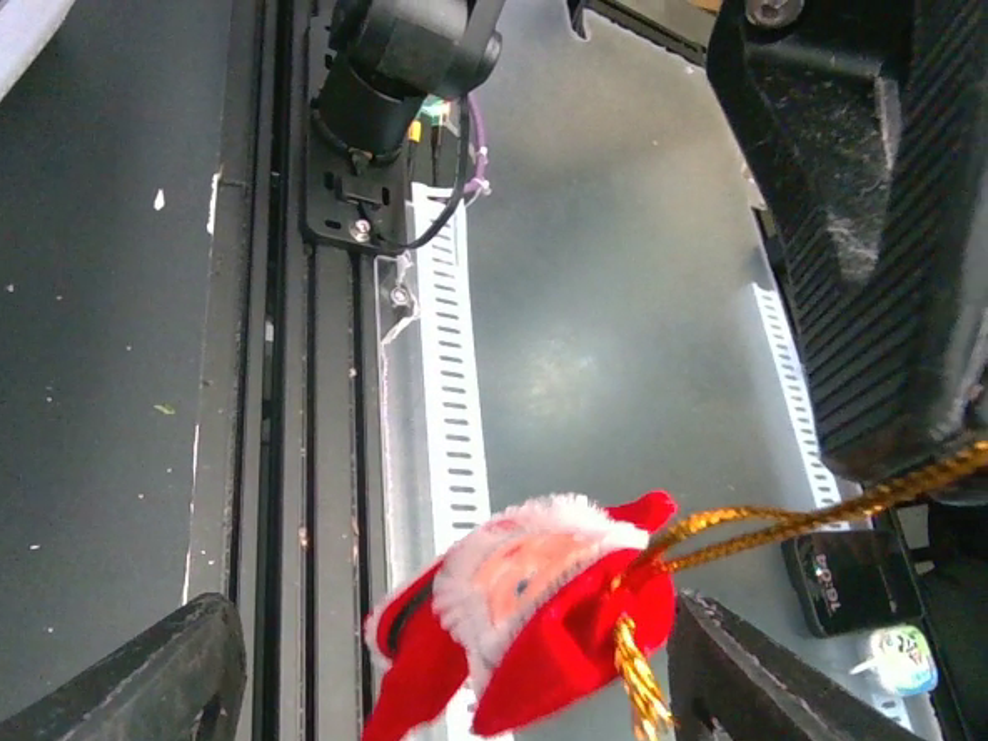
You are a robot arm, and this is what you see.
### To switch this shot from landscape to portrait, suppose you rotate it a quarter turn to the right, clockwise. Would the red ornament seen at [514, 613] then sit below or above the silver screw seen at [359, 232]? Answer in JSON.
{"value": "below"}

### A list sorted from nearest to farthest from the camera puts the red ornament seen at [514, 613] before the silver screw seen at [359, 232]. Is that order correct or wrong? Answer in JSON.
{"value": "correct"}

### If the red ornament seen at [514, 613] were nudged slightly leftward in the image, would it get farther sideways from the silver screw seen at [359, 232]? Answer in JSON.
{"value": "no"}

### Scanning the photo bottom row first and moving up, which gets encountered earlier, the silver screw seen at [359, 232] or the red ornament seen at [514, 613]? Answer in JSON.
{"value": "the red ornament"}

